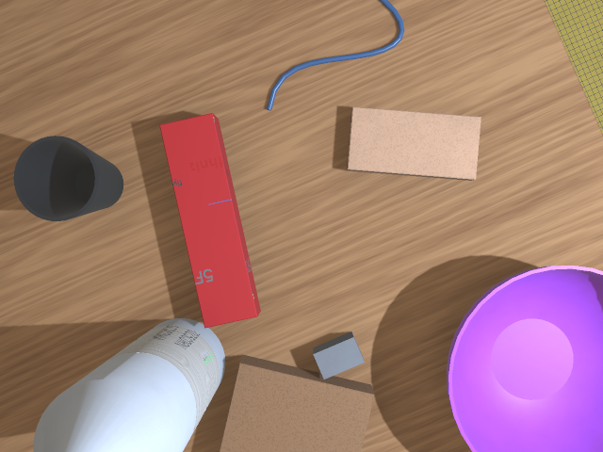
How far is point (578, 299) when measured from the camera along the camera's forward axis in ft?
1.955

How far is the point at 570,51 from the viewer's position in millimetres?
1498

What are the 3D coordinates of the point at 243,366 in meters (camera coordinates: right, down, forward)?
(-0.054, 0.131, 0.591)

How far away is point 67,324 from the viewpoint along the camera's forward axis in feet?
2.064

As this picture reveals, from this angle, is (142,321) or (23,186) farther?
(142,321)

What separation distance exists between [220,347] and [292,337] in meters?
0.071

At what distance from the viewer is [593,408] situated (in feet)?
1.971

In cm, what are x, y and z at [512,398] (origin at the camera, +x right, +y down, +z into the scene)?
(20.5, 16.8, 61.7)

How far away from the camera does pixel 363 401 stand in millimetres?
589

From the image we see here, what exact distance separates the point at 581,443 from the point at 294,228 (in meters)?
0.335

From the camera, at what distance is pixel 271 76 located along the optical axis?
62.0 centimetres

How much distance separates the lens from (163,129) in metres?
0.585

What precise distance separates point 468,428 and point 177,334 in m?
0.272

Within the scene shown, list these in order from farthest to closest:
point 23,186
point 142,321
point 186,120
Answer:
point 142,321 > point 186,120 > point 23,186

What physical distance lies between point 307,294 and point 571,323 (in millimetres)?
256

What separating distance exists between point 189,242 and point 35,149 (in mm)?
154

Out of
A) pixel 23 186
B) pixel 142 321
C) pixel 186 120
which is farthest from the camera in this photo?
pixel 142 321

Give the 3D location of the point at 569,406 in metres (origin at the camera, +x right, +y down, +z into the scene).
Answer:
(0.258, 0.174, 0.612)

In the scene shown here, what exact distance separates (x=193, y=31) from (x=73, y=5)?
0.396 feet

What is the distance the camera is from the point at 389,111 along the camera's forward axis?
59.9 cm

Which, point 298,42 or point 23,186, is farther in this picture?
point 298,42

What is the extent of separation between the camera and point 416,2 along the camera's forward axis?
61.6cm
